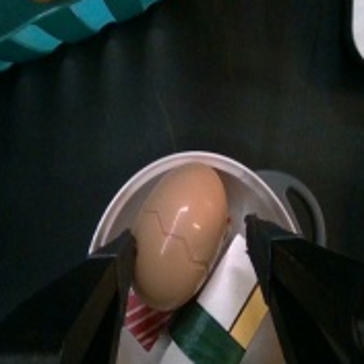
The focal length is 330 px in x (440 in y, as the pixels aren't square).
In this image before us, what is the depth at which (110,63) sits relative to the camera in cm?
21.1

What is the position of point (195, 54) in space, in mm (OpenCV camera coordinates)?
(9, -62, 211)

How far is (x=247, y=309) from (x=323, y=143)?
9.6 cm

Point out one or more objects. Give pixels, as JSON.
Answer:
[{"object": "bowl", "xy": [282, 189]}, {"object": "egg", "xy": [185, 230]}]

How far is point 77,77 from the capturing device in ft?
0.694

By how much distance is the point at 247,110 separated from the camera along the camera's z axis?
0.687ft

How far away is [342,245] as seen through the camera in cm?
20.7

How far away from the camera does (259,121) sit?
209mm

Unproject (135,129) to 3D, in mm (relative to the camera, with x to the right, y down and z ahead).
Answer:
(-30, -26, 210)

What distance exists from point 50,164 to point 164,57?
91 mm

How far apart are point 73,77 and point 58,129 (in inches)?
1.06

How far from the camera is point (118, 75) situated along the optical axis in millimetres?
211

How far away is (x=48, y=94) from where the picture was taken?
21.2cm

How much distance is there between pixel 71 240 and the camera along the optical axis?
211 millimetres
